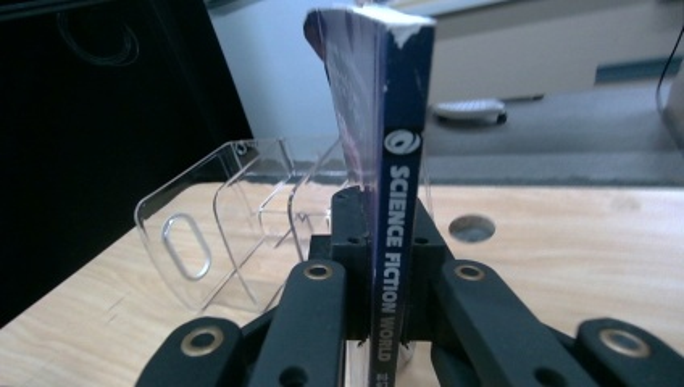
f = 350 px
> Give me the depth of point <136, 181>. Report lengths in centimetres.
154.1 centimetres
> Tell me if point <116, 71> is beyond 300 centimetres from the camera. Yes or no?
no
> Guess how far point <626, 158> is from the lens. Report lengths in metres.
1.354 metres
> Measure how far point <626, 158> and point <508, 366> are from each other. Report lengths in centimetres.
170.6 centimetres
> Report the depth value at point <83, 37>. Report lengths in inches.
52.1 inches
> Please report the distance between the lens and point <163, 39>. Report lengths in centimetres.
149.4 centimetres
